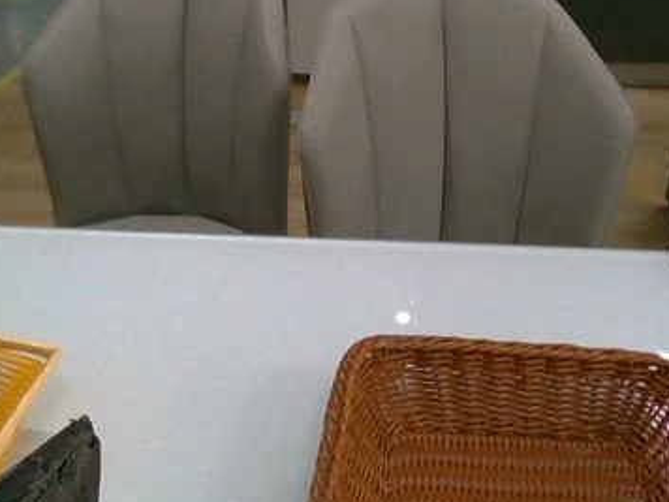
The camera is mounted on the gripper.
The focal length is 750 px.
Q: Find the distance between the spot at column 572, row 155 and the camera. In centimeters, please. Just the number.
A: 104.9
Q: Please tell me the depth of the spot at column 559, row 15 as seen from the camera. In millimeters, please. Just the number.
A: 1026
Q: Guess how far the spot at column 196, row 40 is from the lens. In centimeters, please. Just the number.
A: 118.4
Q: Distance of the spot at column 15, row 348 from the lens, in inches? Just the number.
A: 22.3
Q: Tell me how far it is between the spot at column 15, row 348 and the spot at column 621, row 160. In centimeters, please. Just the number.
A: 80.6
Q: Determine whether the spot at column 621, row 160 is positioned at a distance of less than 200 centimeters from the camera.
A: yes
